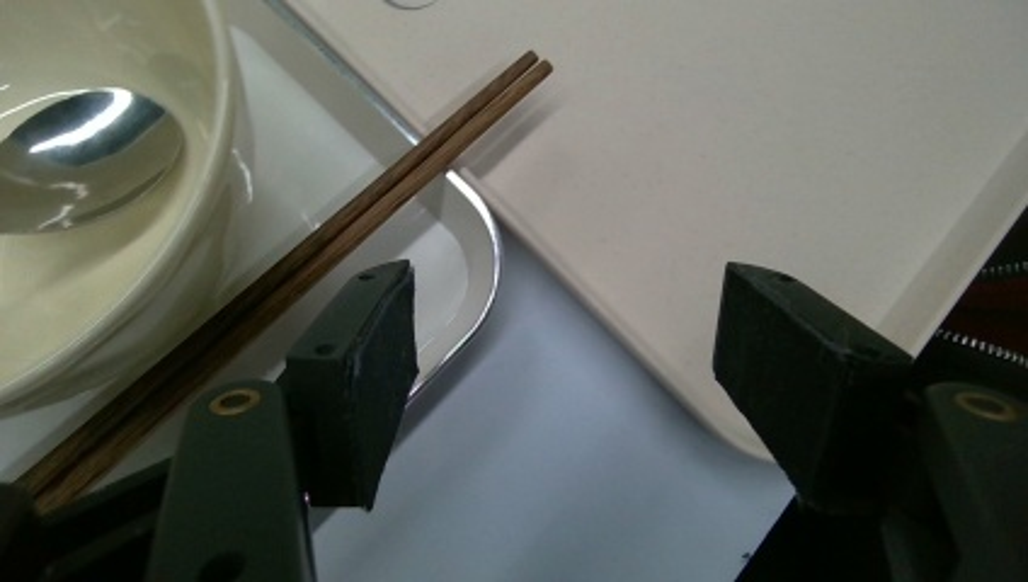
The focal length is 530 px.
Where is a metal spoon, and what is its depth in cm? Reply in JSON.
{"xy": [90, 151], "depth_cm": 13.9}
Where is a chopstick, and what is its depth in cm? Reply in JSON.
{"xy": [107, 435], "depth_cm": 13.0}
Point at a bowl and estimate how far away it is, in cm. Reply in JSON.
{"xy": [107, 282], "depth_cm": 14.0}
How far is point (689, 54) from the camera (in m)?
0.195
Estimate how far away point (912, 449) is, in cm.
6.7
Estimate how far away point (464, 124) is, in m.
0.158
